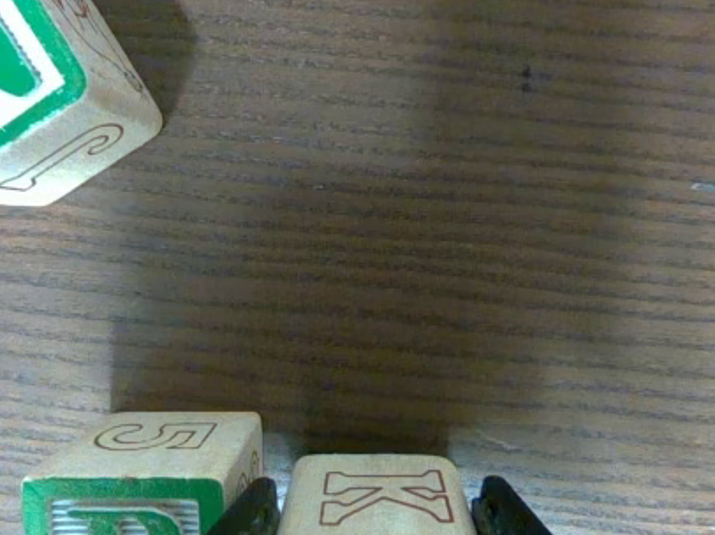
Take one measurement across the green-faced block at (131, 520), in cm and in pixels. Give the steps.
Physical size ≈ 2.8 cm
Opposite edges: (23, 520), (215, 520)
Apparent size = 215 - 23 = 192 px
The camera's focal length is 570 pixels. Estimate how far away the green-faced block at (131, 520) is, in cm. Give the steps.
Depth = focal length * physical size / apparent size = 570 * 2.8 / 192 = 8.3 cm
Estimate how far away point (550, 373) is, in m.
0.111
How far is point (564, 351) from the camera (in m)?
0.110
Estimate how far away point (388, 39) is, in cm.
10.2
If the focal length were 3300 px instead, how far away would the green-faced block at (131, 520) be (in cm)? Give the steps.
Depth = focal length * physical size / apparent size = 3300 * 2.8 / 192 = 48.1 cm
